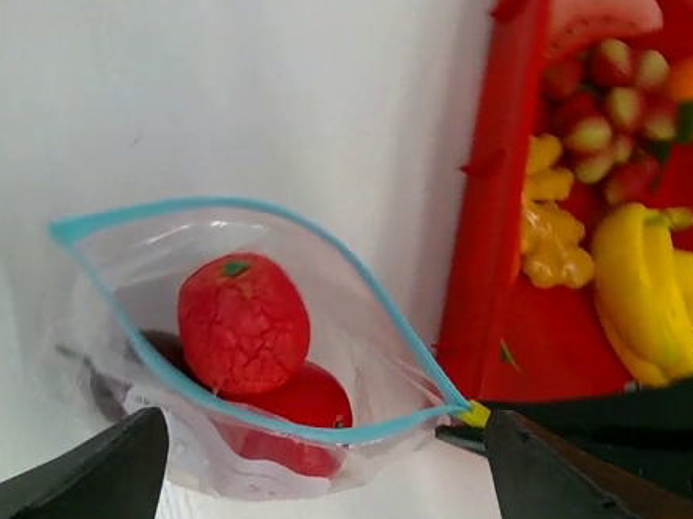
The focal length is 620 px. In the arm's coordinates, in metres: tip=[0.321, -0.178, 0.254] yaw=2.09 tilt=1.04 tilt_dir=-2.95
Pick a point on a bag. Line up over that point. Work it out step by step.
Bag: at (149, 276)
Where the gripper would land: (128, 408)
Offset right in the picture ≈ 0.005 m
Offset up in the picture ≈ 0.077 m
Picture right, in the arm's axes = (cos(yaw), sin(yaw)) = (cos(2.09), sin(2.09)) = (-0.496, 0.868)
Picture up, in the arm's axes = (-sin(yaw), cos(yaw)) = (-0.868, -0.496)
Move = offset right × picture right + offset up × picture up = 0.005 × (-0.496, 0.868) + 0.077 × (-0.868, -0.496) = (-0.069, -0.034) m
New position = tip + move = (0.321, -0.178) + (-0.069, -0.034) = (0.252, -0.212) m
Length of the move = √((-0.069)² + (-0.034)²) = 0.077 m
Lined up to begin with (within 0.02 m)? 0.077 ≥ 0.02, so no
